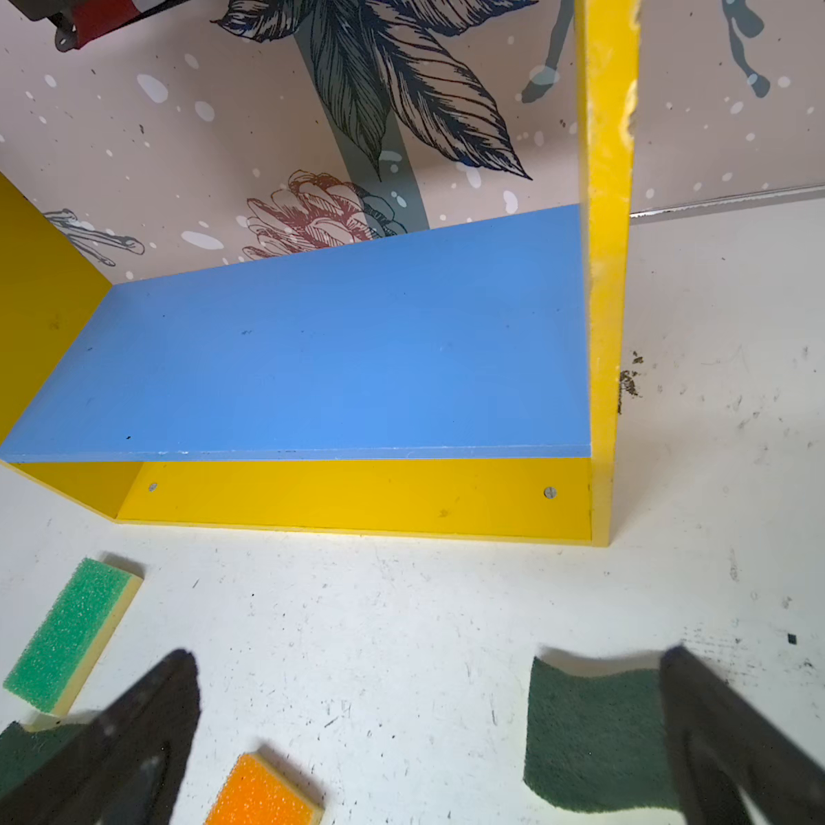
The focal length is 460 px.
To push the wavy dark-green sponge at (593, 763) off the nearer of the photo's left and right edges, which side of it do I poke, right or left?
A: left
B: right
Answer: A: left
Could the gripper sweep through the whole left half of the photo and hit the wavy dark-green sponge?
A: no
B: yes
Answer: A: no
